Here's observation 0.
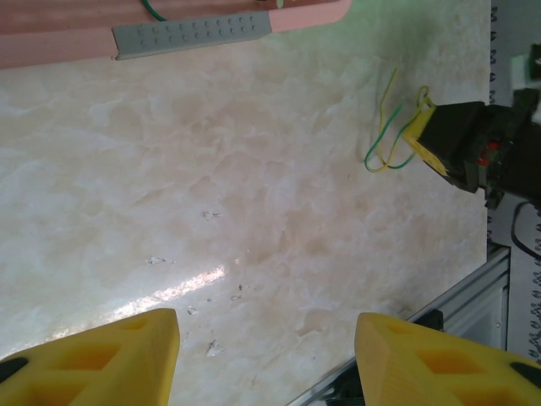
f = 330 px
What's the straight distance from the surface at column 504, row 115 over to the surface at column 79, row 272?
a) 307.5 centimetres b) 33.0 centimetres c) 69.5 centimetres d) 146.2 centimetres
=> b
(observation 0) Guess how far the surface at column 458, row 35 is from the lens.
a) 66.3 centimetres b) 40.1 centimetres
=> b
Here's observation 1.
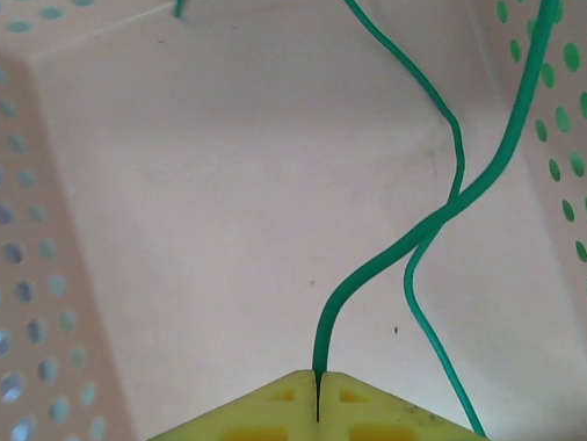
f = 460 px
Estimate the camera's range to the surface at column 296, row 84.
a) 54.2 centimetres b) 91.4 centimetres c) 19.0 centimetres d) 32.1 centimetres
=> c
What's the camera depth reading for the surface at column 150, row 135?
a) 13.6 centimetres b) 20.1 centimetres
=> b
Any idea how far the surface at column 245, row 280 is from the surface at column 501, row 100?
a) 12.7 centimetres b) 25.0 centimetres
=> a
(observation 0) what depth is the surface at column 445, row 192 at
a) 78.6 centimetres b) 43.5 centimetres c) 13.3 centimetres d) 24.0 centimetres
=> b
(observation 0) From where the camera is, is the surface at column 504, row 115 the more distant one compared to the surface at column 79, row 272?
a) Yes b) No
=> a
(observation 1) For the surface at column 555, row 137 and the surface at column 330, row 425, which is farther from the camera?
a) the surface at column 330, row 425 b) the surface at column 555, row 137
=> b
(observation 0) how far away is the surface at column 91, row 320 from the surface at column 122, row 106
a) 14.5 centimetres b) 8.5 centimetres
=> a
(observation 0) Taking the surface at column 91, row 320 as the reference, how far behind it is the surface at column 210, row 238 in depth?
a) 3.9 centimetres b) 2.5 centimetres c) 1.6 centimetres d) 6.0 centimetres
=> a
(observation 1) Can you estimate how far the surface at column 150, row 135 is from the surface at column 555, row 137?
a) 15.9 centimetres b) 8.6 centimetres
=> a
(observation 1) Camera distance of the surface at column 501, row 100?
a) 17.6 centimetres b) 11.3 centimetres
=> a
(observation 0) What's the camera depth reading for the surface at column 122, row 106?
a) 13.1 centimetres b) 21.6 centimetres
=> b
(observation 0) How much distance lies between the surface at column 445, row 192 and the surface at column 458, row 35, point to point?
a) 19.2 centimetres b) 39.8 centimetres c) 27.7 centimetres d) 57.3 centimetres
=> a
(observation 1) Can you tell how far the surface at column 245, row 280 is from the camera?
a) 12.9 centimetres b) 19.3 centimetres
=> b
